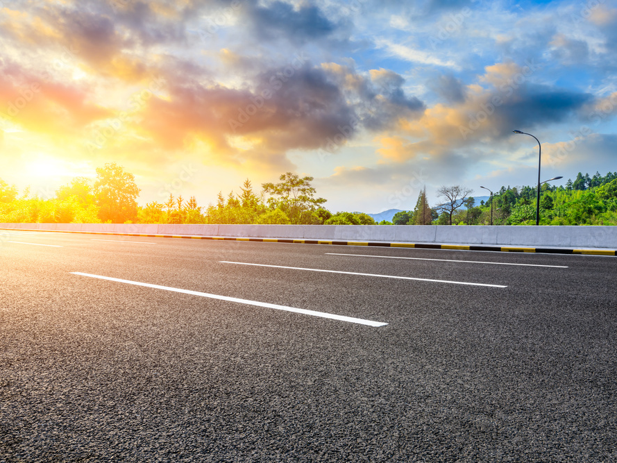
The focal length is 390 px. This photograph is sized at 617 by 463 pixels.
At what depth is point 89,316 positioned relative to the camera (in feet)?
13.9

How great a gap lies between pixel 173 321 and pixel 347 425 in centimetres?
259

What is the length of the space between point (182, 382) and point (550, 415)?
7.01 feet

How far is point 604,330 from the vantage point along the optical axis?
12.0ft

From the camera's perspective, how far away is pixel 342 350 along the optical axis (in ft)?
10.2

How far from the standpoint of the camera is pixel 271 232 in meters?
20.5

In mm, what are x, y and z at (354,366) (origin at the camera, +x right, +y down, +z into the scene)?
(324, 955, 2769)

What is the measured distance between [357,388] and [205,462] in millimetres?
1030

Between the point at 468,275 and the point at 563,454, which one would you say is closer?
the point at 563,454

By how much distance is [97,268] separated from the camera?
7.84 metres

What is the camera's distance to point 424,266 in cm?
816

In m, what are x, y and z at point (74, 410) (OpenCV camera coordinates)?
(-1.29, 0.99, 2.16)

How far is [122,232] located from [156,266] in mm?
23035

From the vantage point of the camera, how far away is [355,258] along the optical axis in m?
9.97

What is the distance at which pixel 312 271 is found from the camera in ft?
24.3

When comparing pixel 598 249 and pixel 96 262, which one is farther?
pixel 598 249

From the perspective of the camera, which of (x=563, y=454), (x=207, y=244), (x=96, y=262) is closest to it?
(x=563, y=454)

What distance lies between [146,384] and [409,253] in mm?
9932

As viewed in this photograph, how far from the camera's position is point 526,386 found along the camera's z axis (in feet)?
7.98

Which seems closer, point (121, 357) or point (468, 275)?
point (121, 357)

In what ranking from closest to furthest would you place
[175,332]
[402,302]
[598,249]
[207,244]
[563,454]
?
[563,454] < [175,332] < [402,302] < [598,249] < [207,244]

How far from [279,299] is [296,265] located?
3434mm

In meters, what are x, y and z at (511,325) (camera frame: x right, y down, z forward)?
(1.98, 0.92, 3.81)
